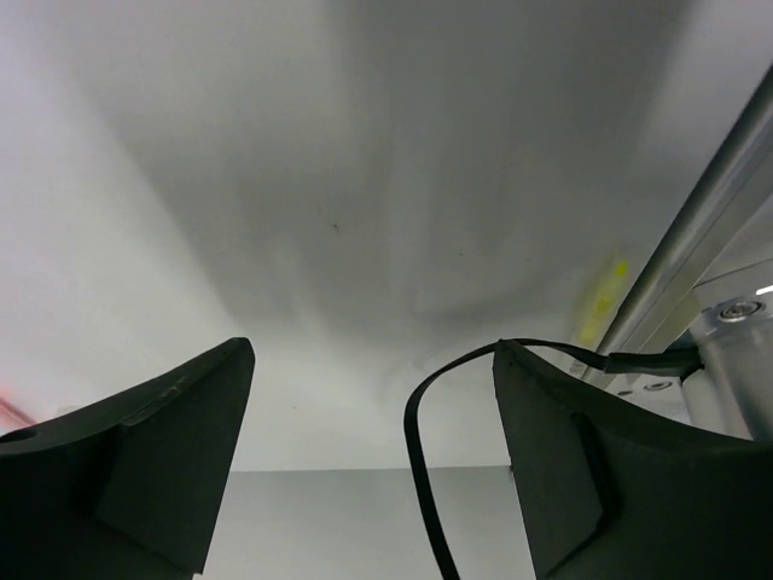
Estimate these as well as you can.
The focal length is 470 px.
My fingers vs the similar rail at 689,236: how far apart, left to right?
A. left: 8.7 centimeters
B. right: 8.7 centimeters
B.
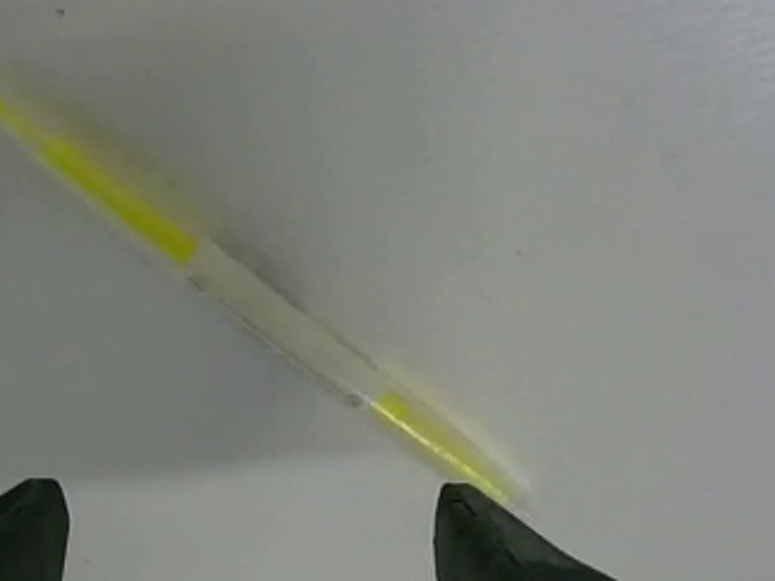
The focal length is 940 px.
My fingers vs the thin yellow pen at 228,295: how far apart, left to right?
left: 0.4 centimeters
